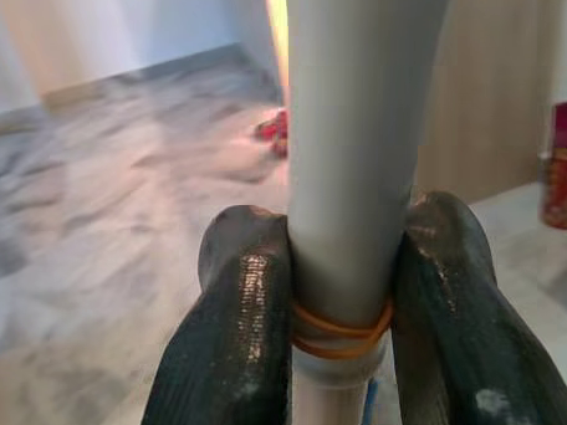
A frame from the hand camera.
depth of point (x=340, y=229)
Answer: 3.0in
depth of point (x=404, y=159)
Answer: 3.0in
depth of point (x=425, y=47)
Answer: 2.6in
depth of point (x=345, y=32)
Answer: 2.4in
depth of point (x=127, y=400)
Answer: 41.7in
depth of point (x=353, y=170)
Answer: 2.8in
